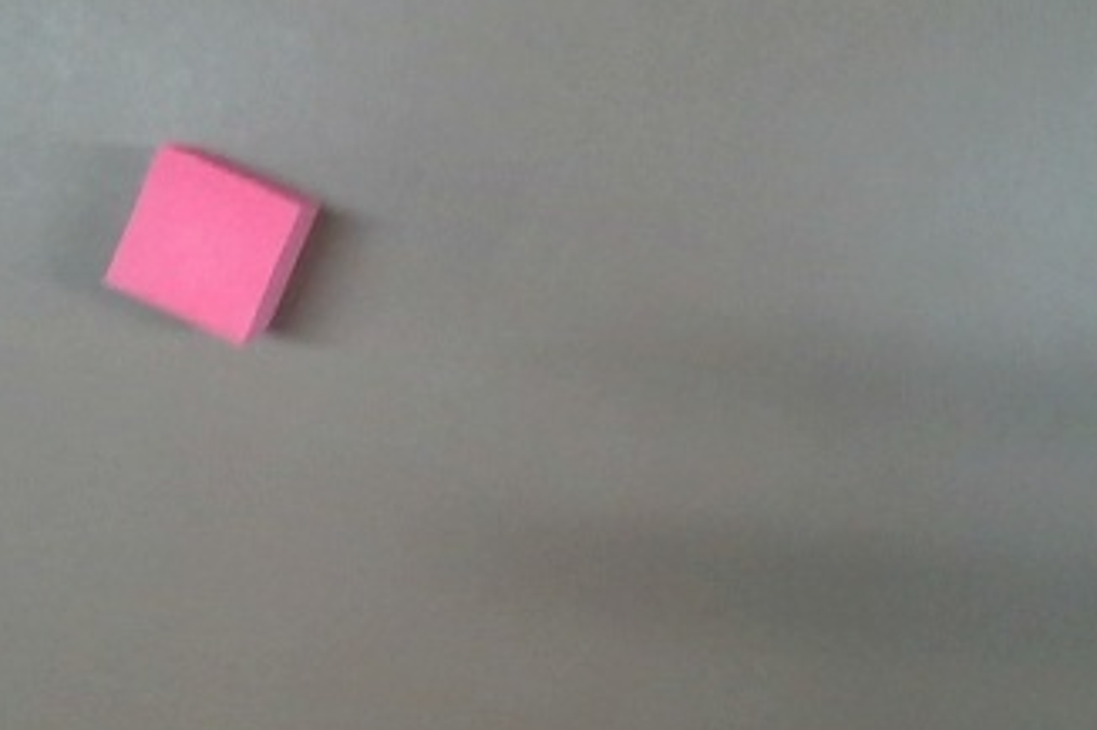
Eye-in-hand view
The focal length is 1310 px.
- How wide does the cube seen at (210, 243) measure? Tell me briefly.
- Approximately 6.3 centimeters.
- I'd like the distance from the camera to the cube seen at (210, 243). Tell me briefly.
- Around 50.2 centimeters.
